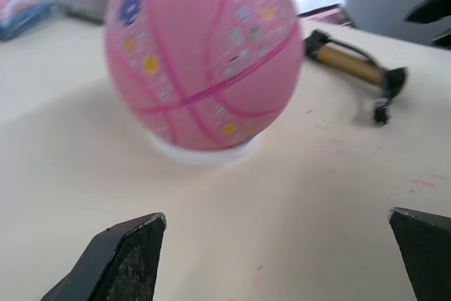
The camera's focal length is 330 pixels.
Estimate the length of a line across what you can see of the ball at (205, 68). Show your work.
True size ≈ 15.3 cm
Edges: (109, 68), (299, 68)
Size in the image = 299 - 109 = 190 px
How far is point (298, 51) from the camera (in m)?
0.26
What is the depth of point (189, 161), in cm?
31.9
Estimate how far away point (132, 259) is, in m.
0.07
